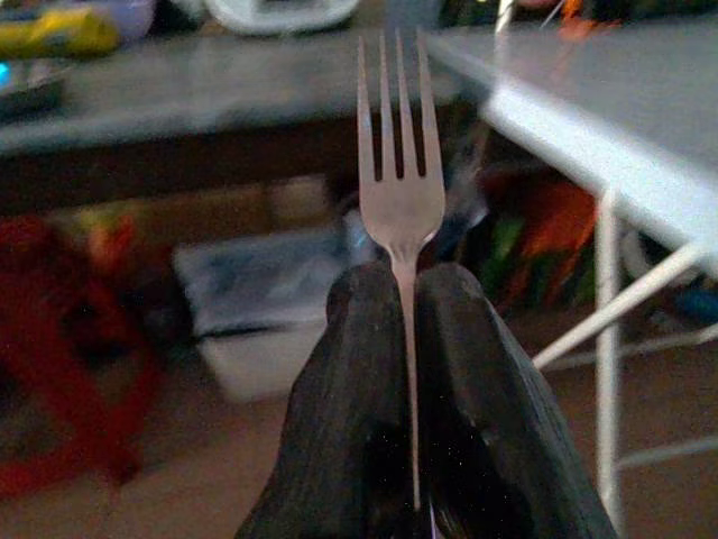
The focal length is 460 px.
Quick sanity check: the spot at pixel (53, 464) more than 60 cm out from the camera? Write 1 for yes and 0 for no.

1

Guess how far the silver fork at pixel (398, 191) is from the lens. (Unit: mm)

120 mm

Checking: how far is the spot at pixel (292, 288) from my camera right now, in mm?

934 mm

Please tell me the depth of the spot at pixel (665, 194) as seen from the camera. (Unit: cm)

28.7 cm

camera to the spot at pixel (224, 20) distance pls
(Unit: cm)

77.9 cm

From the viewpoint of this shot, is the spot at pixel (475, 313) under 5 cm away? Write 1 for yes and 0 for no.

0

